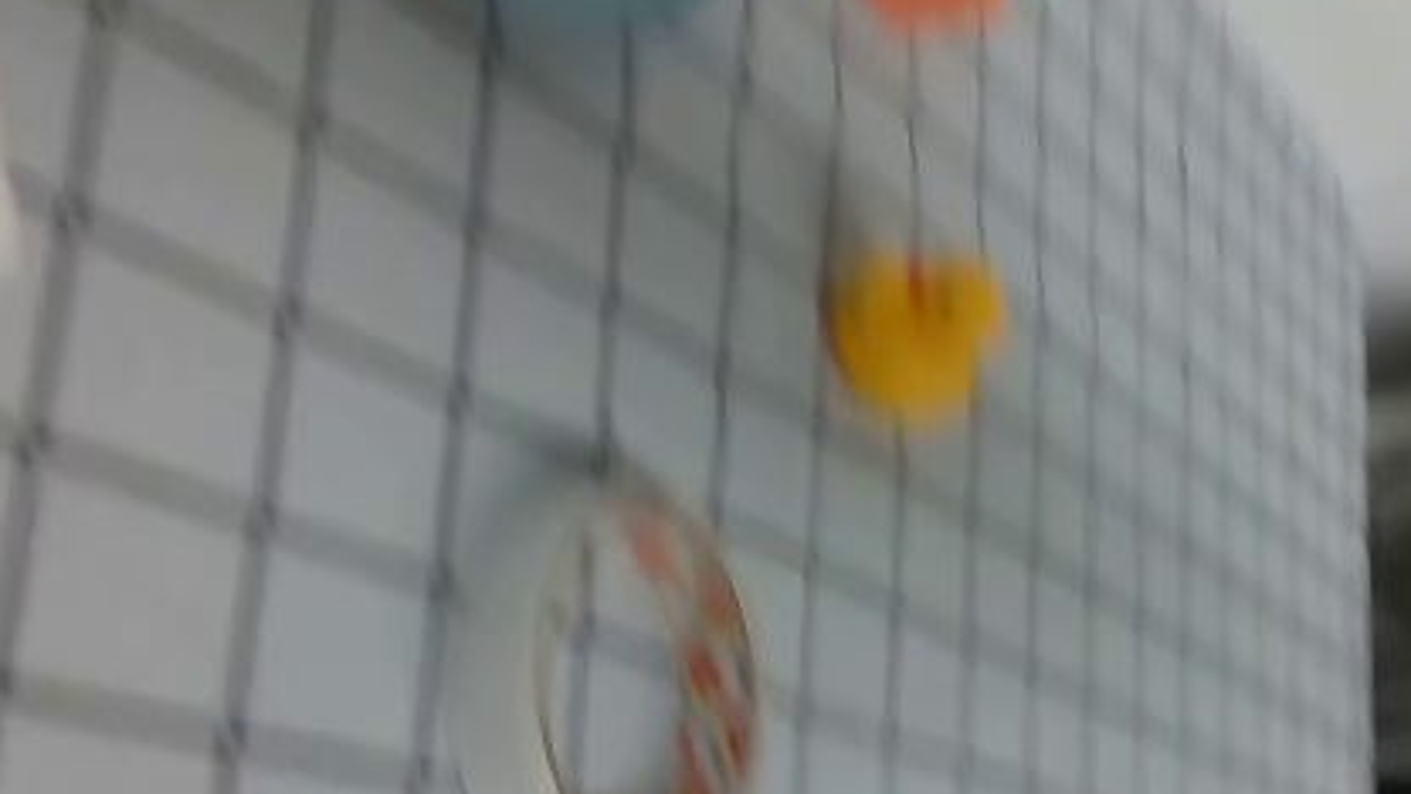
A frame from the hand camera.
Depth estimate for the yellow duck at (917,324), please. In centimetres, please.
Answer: about 54.2 cm
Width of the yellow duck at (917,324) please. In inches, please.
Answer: about 1.7 in
